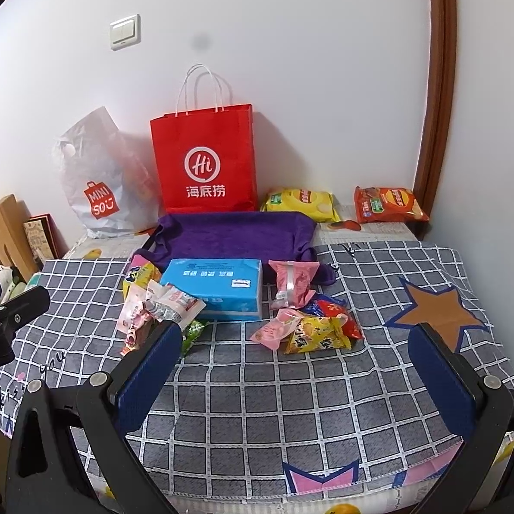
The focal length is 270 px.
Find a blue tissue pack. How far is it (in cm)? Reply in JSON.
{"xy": [215, 288], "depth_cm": 35.9}
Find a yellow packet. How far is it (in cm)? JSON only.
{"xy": [318, 335], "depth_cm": 32.1}
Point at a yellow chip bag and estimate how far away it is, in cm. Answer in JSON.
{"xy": [301, 204], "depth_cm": 63.7}
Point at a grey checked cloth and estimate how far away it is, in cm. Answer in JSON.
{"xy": [273, 402], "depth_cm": 27.2}
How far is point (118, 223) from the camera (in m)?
0.56
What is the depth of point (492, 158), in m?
0.43
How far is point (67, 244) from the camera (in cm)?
74.2
